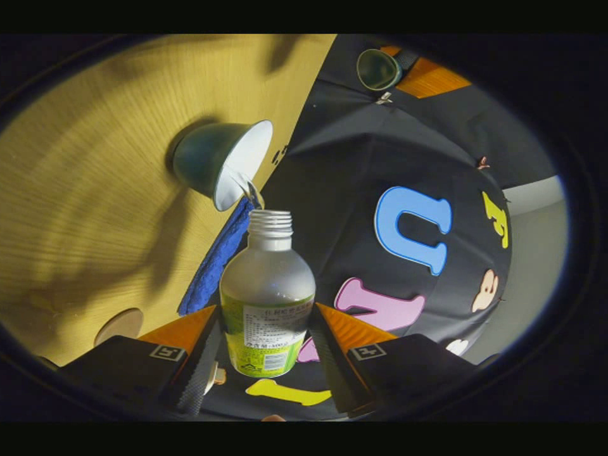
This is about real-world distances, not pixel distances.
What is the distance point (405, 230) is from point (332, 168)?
13.33 inches

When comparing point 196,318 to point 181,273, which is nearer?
point 196,318

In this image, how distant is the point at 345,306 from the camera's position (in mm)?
478

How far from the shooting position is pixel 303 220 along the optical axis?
0.573 metres

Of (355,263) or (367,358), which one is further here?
(355,263)

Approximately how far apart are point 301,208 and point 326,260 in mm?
199

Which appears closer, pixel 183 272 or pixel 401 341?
pixel 401 341

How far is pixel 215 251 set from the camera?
33.9cm

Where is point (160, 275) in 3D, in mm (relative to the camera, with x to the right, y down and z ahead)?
(-165, 61, 170)

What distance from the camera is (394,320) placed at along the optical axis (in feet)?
1.548

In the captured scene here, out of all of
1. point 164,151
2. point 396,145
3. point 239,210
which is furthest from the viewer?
point 396,145

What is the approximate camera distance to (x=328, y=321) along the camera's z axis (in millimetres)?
111

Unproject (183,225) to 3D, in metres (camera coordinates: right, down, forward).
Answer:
(-0.134, -0.005, 0.187)

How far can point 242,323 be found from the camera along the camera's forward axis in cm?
10.1

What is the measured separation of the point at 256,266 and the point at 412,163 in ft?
2.197

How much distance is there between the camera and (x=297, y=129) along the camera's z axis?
1.884 ft

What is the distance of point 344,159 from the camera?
59.1 centimetres

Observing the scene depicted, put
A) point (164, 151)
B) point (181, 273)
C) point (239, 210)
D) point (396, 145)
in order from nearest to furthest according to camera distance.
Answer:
point (164, 151)
point (181, 273)
point (239, 210)
point (396, 145)

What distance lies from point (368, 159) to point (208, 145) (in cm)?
58.5

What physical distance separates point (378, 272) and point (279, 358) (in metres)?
0.484

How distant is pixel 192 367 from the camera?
0.049 meters

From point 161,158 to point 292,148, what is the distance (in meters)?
0.581

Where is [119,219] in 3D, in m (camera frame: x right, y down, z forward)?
(-0.114, -0.010, 0.077)
